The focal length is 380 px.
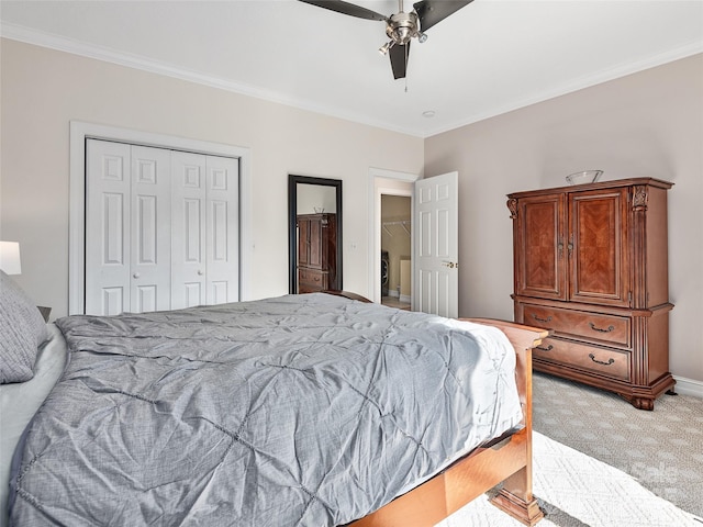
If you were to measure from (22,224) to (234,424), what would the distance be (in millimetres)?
2852

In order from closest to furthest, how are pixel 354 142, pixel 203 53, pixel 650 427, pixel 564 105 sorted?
pixel 650 427 < pixel 203 53 < pixel 564 105 < pixel 354 142

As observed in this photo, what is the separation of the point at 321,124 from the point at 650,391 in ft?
12.5

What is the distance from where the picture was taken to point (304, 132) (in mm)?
4102

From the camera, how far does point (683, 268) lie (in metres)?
3.01

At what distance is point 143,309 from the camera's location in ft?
10.5

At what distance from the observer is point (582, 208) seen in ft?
10.1

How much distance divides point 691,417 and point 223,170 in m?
4.16

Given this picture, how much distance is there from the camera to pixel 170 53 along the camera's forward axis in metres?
3.05

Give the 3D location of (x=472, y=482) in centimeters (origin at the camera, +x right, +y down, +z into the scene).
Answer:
(43, 78, 135)

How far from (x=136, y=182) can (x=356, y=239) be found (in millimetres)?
2336

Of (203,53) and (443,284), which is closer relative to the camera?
(203,53)

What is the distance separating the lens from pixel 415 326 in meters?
1.57

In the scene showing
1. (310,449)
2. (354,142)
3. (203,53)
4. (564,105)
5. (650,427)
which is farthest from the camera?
(354,142)

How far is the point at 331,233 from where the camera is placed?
4312 millimetres

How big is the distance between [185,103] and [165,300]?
5.74 ft

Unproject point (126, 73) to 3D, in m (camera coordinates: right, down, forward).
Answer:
(-1.83, -1.56, 3.10)

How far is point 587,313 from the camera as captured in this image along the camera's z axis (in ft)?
10.1

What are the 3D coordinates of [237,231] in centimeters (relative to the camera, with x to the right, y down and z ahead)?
(-111, -32, 370)

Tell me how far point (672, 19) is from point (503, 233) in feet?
7.14

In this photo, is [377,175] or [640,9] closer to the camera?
[640,9]

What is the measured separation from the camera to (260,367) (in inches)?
42.4

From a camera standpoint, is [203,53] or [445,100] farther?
[445,100]
